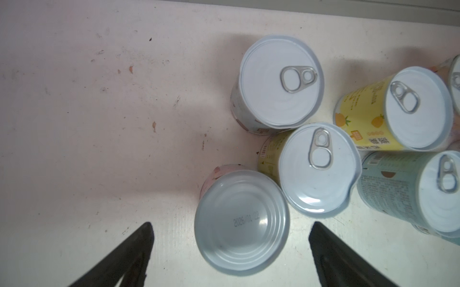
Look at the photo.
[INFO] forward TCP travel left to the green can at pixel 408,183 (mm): 55
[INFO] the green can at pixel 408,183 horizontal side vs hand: right
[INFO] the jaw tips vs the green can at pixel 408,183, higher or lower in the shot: lower
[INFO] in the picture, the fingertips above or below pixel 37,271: above
